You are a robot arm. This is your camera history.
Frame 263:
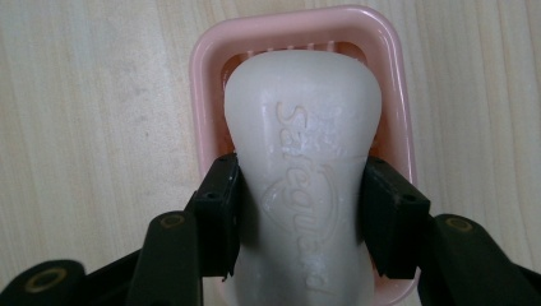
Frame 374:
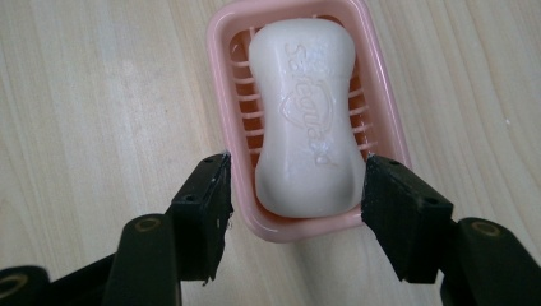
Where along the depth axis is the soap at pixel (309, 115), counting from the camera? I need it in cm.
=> 11.7 cm
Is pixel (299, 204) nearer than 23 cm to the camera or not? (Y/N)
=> Y
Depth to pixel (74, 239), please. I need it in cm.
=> 15.8 cm
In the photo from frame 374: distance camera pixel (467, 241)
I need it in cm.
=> 6.1 cm
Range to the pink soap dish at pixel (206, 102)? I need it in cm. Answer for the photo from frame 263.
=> 10.8 cm
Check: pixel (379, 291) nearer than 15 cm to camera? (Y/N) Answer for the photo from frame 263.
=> Y
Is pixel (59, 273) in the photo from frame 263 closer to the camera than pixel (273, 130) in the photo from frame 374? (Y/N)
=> Y
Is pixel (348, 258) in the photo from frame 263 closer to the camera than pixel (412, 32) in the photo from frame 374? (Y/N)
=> Y
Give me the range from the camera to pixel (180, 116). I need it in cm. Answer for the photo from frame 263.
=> 14.1 cm
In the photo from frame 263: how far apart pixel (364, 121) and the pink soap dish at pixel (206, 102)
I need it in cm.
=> 6.1 cm
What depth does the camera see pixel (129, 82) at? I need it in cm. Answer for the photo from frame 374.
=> 16.7 cm
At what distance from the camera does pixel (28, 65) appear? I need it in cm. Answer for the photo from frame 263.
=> 14.3 cm
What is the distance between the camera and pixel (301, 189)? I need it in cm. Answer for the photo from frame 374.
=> 11.7 cm
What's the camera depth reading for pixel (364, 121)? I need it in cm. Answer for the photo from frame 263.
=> 7.4 cm
